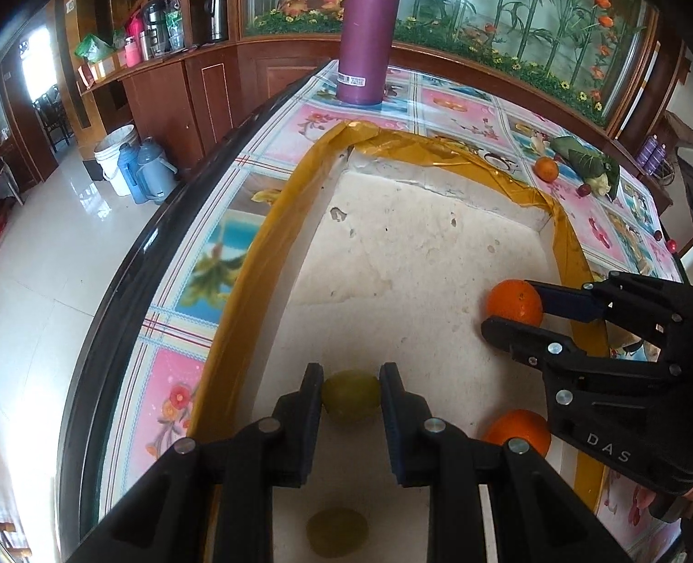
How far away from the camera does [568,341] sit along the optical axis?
0.093 m

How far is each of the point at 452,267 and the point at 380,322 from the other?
63mm

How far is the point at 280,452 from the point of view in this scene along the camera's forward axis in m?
0.064

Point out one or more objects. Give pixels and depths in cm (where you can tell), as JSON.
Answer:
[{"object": "white bucket", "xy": [113, 160]}, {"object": "green fruit", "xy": [351, 397], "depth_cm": 10.5}]

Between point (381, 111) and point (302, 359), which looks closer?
point (302, 359)

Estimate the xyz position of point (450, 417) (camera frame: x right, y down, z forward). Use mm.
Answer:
(52, 67, 121)

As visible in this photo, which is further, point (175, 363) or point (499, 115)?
point (499, 115)

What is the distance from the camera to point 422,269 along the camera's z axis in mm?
167

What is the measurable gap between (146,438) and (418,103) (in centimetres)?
45.6

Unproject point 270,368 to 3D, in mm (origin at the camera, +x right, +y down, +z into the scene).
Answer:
(-37, 41, 127)

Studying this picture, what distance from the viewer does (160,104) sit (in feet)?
2.988

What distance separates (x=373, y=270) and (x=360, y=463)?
0.342 feet

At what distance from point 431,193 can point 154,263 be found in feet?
0.670

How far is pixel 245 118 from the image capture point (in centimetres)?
27.8

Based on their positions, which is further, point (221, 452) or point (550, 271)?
point (550, 271)

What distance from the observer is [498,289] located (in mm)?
142

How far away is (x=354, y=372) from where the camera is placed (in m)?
0.112

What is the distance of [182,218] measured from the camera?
0.569 feet
